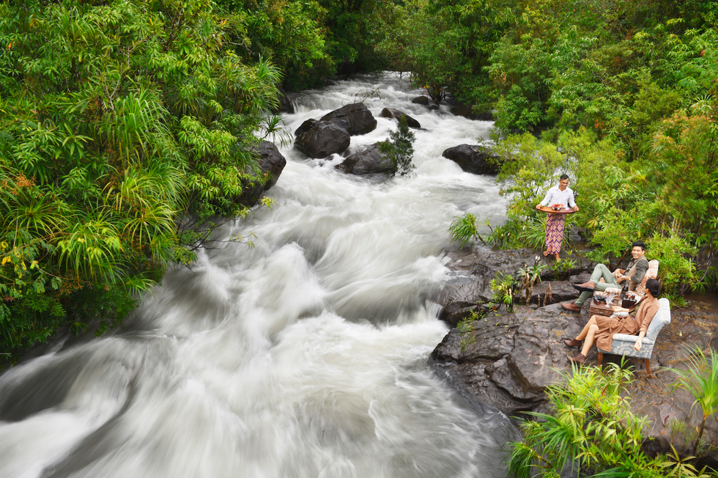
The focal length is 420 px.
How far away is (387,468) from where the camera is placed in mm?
4980

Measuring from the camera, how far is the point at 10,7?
19.4 ft

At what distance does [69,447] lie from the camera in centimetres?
509

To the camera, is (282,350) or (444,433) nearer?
(444,433)

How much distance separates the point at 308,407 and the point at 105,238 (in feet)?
11.3

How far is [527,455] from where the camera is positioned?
175 inches

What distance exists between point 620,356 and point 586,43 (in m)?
11.9

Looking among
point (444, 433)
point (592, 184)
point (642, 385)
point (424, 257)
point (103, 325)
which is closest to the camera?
point (642, 385)

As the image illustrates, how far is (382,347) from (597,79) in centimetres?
1128

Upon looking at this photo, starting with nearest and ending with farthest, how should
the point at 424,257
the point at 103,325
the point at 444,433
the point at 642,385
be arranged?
1. the point at 642,385
2. the point at 444,433
3. the point at 103,325
4. the point at 424,257

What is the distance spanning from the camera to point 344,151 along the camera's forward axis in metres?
14.2

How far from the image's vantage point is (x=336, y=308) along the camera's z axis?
8117 millimetres

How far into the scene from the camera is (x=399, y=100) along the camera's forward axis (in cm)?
1994

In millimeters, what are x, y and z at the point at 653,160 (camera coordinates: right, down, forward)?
(5047, -1351, 7156)

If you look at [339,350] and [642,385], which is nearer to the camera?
[642,385]

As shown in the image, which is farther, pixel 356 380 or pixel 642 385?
pixel 356 380

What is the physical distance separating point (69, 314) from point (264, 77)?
17.6ft

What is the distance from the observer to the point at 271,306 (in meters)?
8.08

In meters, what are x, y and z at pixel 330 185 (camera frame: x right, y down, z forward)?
(-0.84, -1.58, 12.41)

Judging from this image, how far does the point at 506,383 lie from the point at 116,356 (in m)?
5.65

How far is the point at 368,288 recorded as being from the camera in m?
8.55

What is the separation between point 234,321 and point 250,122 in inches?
155

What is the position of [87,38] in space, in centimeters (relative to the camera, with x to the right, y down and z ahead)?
(-382, -282, 587)
